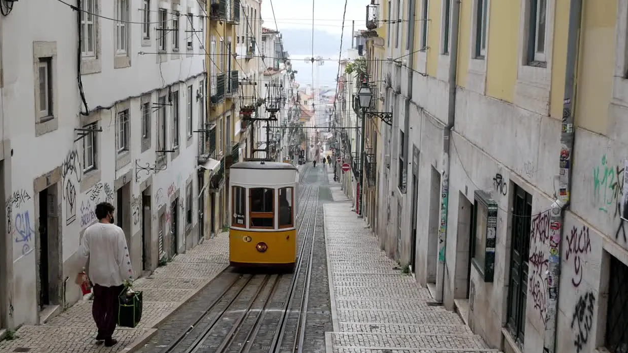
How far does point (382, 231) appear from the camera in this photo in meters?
24.1

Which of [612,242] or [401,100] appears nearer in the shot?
[612,242]

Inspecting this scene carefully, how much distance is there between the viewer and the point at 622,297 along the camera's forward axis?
5.47 meters

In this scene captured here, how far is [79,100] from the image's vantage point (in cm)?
1142

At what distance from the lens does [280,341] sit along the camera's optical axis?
981 centimetres

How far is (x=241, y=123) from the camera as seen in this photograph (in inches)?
1452

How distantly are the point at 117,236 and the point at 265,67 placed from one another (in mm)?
46856

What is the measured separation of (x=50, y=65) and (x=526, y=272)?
6.58m

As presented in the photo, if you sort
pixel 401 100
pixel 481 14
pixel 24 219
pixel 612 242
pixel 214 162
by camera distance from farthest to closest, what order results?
pixel 214 162
pixel 401 100
pixel 481 14
pixel 24 219
pixel 612 242

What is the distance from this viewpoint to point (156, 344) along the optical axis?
28.4 feet

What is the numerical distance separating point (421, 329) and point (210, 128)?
55.0 feet

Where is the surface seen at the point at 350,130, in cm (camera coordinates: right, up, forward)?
(260, 325, 5445)

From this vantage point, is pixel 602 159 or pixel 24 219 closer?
pixel 602 159

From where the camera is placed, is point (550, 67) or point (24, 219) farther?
point (24, 219)

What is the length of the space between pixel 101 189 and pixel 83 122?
1544 mm

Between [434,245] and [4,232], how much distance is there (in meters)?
7.82

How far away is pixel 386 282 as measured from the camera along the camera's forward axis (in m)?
15.4

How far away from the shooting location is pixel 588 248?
5875 mm

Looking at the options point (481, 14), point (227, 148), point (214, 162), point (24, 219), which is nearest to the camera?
point (24, 219)

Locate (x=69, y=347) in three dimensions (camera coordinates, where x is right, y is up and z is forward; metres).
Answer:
(-2.43, -1.71, 7.68)

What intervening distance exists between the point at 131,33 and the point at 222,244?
10.8 meters

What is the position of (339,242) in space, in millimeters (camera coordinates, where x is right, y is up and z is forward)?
(846, -2156, 25311)

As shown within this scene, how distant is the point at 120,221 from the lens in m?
14.8
